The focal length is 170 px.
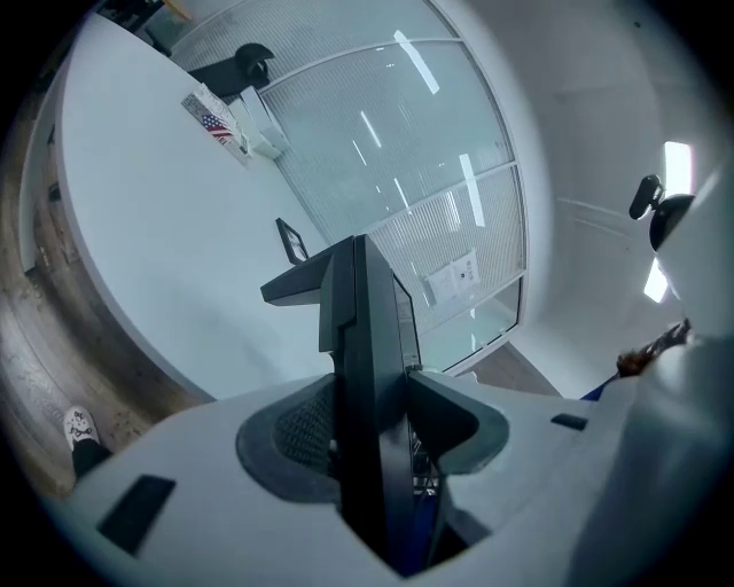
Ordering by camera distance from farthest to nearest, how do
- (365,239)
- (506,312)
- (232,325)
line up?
(506,312) > (232,325) > (365,239)

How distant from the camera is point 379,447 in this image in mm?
80

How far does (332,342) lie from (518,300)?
2562 mm

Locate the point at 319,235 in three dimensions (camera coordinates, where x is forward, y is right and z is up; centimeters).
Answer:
(93.8, -28.1, 31.8)

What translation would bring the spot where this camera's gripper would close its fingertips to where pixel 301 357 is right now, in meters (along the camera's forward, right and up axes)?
(0.151, -0.118, -0.054)

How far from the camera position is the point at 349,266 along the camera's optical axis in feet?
0.370

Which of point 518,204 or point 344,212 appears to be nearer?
point 344,212

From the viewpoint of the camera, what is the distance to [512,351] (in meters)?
2.052

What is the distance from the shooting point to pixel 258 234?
320 mm

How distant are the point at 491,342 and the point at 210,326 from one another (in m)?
2.717

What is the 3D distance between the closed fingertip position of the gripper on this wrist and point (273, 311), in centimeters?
22.0

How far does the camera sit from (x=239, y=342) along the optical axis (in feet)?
0.542

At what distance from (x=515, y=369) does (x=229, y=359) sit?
367.2 centimetres

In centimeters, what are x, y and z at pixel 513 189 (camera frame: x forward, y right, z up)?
(108.4, 121.4, 85.9)

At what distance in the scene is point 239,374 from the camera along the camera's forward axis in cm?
14.4

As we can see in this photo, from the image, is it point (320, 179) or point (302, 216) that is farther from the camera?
point (320, 179)

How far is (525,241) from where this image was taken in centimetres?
131.1

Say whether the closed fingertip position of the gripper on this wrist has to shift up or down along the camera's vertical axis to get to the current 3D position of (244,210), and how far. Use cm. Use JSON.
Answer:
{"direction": "up", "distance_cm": 22.5}

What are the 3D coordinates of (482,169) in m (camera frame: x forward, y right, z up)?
(0.974, 0.823, 0.893)

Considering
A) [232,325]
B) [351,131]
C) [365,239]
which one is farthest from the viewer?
[351,131]

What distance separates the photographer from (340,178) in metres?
0.888

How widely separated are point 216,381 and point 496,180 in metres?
1.723

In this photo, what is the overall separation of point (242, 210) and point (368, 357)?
385mm

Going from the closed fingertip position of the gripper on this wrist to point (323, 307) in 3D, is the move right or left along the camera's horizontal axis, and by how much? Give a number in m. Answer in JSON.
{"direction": "left", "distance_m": 0.039}

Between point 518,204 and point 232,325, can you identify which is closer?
point 232,325

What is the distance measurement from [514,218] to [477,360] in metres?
1.860

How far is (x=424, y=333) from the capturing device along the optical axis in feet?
5.199
